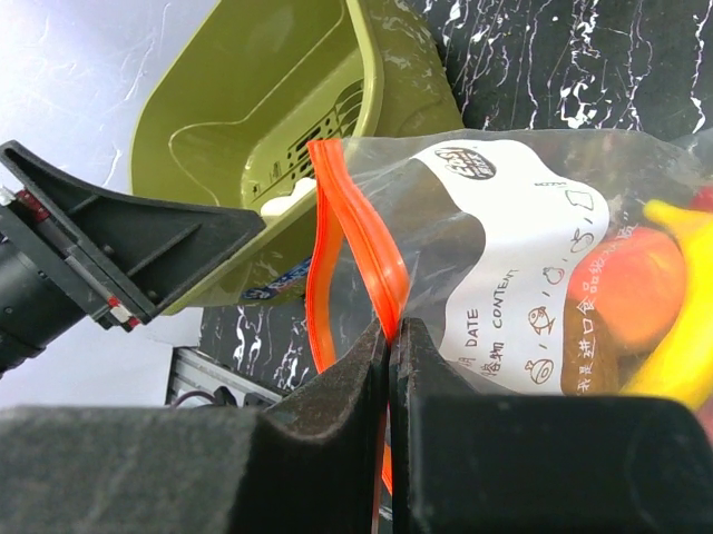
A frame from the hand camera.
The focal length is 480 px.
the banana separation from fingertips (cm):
17.8
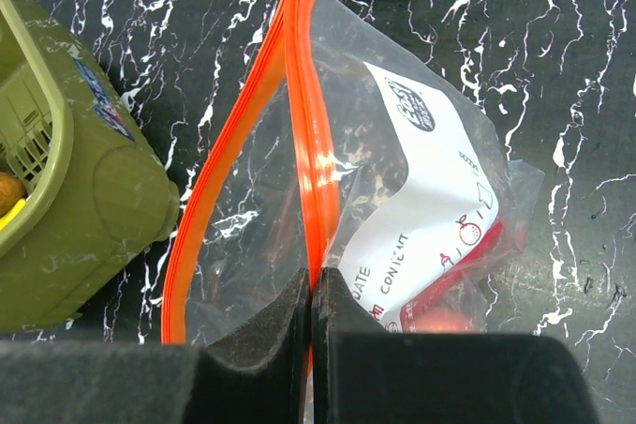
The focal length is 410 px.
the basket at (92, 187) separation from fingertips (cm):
26.9
